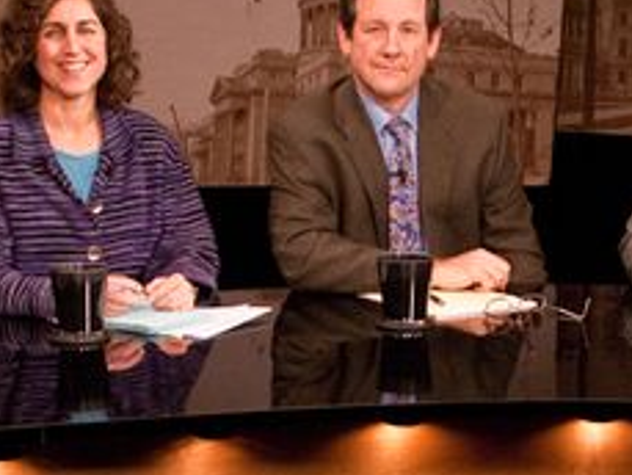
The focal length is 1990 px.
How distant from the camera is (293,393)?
2.82 metres

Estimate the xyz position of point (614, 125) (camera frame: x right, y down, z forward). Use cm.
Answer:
(92, -35, 613)

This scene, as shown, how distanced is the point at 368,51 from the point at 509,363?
1.16 meters

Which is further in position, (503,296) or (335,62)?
(335,62)

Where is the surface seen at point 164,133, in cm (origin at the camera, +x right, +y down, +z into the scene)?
(-31, -21, 411)

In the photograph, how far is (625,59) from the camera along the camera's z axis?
6.06 meters

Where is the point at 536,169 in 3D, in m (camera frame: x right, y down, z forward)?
(0.68, -0.21, 6.07)

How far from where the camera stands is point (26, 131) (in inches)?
154

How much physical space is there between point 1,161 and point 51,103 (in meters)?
0.17

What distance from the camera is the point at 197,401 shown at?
2.76m

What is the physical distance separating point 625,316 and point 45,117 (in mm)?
1250

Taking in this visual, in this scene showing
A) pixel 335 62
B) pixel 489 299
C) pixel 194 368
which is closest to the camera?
pixel 194 368

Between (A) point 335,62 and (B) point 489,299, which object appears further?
(A) point 335,62

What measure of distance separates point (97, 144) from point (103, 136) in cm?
2

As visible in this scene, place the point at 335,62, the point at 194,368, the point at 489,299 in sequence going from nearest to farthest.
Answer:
the point at 194,368 < the point at 489,299 < the point at 335,62

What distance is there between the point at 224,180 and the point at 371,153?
1799 mm

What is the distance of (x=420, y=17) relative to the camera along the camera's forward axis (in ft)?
13.2

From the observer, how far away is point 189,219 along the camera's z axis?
406cm

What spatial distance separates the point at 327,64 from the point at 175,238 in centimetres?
205

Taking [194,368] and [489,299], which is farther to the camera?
[489,299]

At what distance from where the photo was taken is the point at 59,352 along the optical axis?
3126mm

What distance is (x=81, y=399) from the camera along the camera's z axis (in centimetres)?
279

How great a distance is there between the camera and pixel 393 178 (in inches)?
165
